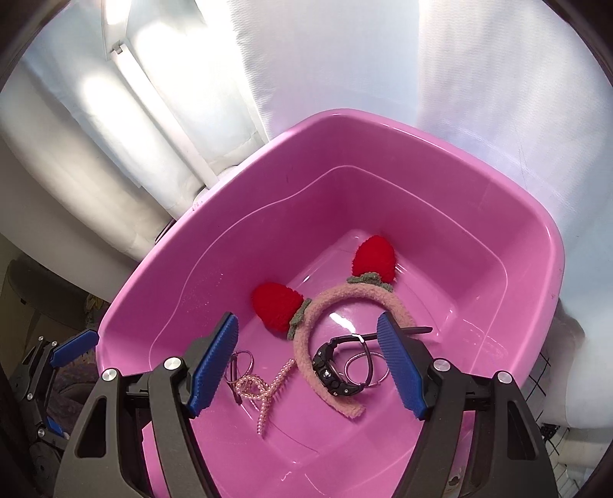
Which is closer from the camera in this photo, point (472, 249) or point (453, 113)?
point (453, 113)

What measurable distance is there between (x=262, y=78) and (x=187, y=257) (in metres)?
0.171

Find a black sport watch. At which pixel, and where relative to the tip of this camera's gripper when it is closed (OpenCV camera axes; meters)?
(333, 368), offset (0.025, 0.075, 0.098)

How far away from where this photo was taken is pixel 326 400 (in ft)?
0.774

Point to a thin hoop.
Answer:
(360, 364)

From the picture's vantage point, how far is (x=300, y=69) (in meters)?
0.148

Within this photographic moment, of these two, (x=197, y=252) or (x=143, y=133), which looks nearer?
(x=197, y=252)

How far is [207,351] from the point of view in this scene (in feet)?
0.268

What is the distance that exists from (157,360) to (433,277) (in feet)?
1.135

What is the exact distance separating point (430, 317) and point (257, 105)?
30.4 centimetres

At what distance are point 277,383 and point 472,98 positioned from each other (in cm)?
33.3

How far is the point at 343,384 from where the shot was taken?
21.5 centimetres

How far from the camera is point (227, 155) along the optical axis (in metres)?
0.439

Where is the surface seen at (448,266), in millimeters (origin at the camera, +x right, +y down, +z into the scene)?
(154, 5, 228)

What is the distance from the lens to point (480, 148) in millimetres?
128

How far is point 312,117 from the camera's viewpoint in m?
0.197

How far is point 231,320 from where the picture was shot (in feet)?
0.348

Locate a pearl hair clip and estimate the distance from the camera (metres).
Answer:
[264,387], 0.258 metres

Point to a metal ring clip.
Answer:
(241, 364)

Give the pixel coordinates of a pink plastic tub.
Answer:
[552,238]

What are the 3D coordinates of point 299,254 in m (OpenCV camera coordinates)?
(-0.011, -0.008, 0.305)

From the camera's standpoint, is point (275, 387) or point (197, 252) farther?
point (275, 387)
